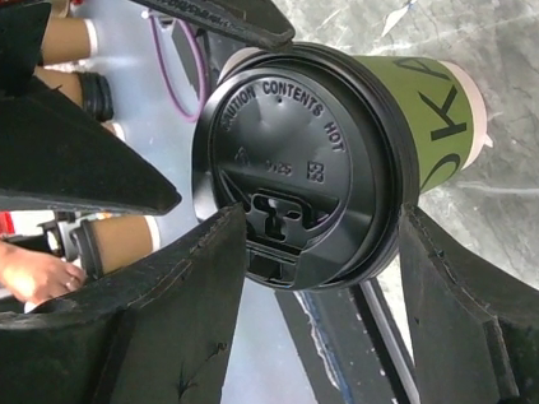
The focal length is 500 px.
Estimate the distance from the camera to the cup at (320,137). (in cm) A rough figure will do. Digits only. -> 16
